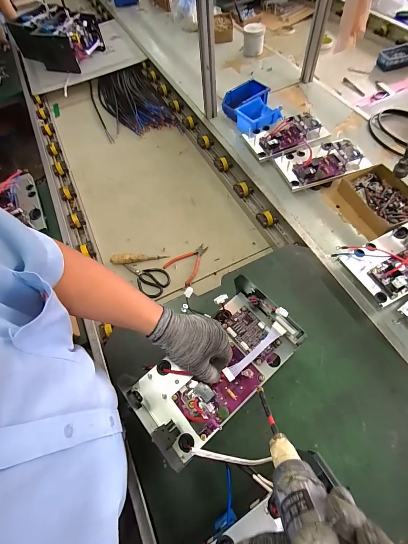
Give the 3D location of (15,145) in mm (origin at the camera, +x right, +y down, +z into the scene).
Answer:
(-1019, -681, 1457)

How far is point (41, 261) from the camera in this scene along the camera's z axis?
1.063 feet

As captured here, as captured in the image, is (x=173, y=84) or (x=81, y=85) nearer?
(x=173, y=84)

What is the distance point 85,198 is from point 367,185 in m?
0.945

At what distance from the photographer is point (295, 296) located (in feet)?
2.153

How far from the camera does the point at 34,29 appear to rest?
134.6cm

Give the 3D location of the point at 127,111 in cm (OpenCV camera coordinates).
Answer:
(-33.7, -71.0, 119.4)

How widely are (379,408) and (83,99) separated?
1.709 meters

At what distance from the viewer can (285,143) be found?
0.896 meters

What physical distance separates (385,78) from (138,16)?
154.4 cm

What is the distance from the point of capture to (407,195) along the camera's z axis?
0.799 m

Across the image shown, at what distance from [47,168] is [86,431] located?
107.8 cm

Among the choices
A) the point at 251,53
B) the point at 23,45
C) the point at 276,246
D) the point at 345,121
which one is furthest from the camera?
the point at 23,45

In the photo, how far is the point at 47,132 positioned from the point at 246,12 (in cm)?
162.1

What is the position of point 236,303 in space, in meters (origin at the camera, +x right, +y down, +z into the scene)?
(0.064, 0.062, 0.527)

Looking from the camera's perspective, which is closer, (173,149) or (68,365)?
(68,365)

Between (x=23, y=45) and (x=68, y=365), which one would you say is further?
(x=23, y=45)

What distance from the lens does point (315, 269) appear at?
0.680m

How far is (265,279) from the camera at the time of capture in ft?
2.277

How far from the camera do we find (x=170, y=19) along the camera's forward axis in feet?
5.743

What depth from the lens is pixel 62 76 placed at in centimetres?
142.5

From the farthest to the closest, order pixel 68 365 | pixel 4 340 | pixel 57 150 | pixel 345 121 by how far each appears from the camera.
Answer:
pixel 57 150 > pixel 345 121 > pixel 68 365 > pixel 4 340

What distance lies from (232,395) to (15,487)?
0.312m
